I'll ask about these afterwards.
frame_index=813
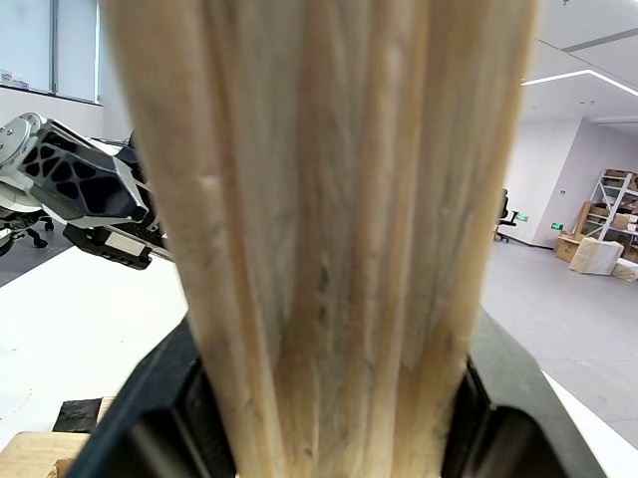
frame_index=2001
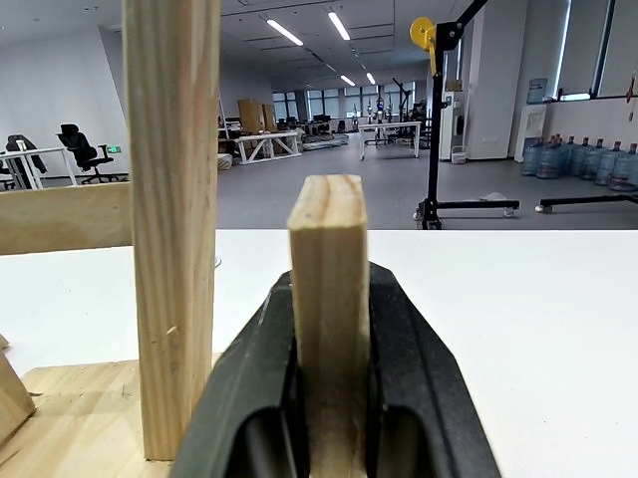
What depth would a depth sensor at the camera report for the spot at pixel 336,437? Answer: Approximately 0.07 m
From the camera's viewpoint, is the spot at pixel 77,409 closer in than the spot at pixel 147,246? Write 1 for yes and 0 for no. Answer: 0
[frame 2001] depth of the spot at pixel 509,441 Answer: Approximately 0.16 m
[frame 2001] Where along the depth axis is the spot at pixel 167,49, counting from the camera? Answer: Approximately 0.08 m
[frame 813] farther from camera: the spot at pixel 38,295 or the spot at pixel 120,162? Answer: The spot at pixel 38,295
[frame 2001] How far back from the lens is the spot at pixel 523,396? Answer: Approximately 0.18 m
